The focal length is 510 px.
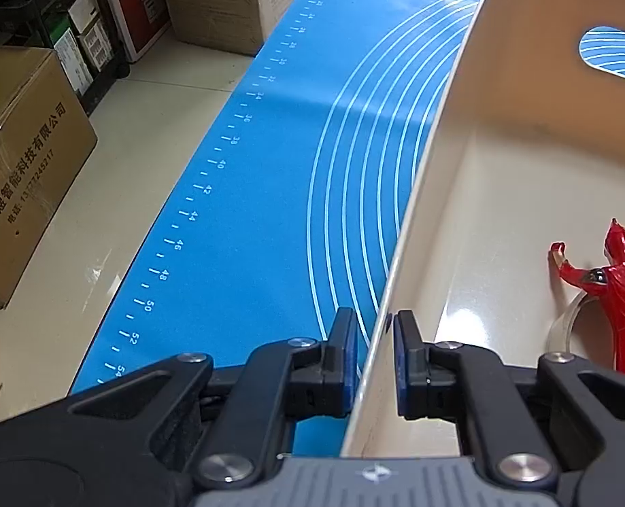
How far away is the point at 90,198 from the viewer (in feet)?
2.747

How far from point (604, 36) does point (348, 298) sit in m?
0.311

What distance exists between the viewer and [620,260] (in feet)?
0.689

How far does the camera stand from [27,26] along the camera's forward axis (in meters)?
0.715

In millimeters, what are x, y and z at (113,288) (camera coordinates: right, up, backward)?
(-313, -60, -754)

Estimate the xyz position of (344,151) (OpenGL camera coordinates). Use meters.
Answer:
(0.018, 0.060, -0.295)

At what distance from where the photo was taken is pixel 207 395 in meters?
0.088

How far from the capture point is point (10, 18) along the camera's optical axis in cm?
68.2

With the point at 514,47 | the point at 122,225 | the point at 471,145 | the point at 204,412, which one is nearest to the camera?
the point at 204,412

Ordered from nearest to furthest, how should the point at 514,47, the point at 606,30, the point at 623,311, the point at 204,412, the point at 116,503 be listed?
1. the point at 116,503
2. the point at 204,412
3. the point at 623,311
4. the point at 514,47
5. the point at 606,30

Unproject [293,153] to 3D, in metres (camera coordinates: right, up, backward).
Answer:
(-0.012, 0.059, -0.296)

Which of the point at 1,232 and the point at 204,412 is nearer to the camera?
the point at 204,412

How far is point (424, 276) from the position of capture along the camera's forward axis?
24.0 cm

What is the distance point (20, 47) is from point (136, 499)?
906mm

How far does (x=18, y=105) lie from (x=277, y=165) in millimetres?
603

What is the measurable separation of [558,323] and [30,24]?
34.54 inches

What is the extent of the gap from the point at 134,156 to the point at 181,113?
0.407ft

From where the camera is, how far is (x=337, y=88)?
0.321m

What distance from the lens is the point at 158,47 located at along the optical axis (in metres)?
1.024

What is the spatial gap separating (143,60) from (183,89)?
0.501 ft

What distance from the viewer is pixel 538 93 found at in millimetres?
266

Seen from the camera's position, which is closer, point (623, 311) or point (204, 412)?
point (204, 412)

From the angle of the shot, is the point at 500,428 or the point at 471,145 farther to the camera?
the point at 471,145
